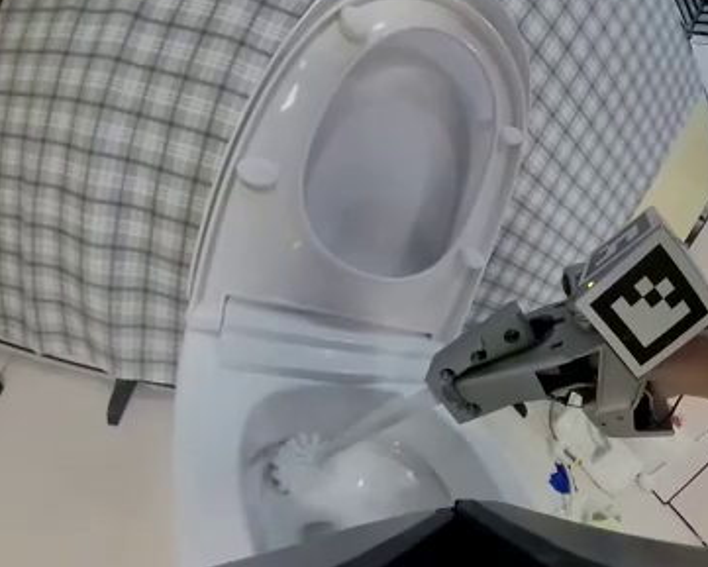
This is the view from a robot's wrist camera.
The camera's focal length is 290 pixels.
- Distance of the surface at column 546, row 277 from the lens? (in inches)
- 35 in
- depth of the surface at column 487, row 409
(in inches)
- 8 in
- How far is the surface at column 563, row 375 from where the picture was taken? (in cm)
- 16 cm
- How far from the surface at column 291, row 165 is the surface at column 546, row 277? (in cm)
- 93 cm
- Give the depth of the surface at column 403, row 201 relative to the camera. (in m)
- 0.42 m
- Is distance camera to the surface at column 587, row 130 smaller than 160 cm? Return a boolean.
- true
